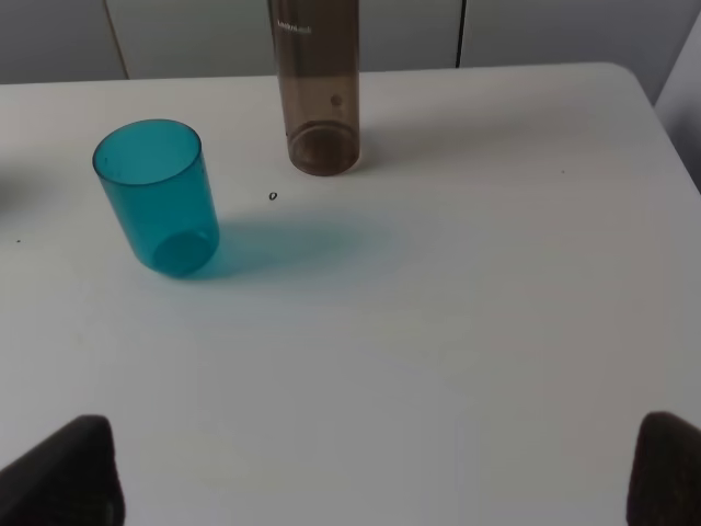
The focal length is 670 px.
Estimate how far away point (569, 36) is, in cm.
75.1
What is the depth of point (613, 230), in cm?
52.8
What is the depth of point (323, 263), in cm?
50.4
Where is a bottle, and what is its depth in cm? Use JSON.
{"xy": [314, 32], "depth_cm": 47.0}
